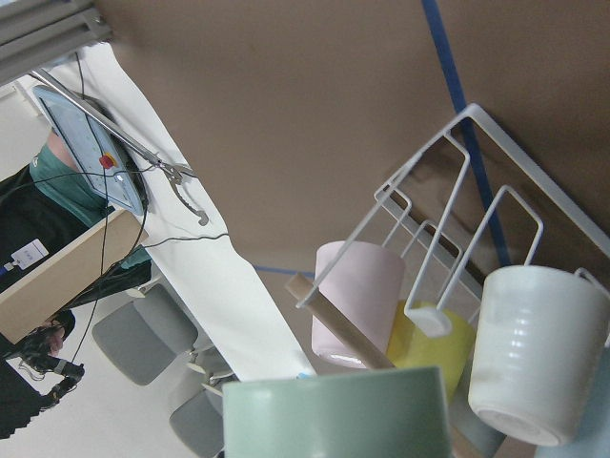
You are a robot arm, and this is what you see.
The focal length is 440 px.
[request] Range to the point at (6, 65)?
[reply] 443 mm
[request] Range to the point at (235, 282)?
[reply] 1081 mm
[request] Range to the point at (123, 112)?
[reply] 869 mm
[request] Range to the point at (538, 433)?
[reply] 249 mm
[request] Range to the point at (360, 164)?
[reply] 425 mm
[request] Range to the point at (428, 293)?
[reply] 485 mm
